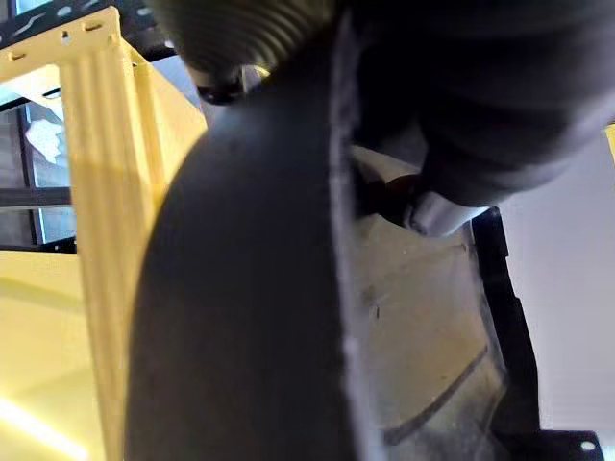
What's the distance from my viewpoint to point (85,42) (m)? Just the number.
0.137
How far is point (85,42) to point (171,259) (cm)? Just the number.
13.9
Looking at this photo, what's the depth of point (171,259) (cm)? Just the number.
6.8
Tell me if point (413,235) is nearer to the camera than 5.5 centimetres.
No
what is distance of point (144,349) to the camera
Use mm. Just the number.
67
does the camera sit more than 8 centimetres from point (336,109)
No
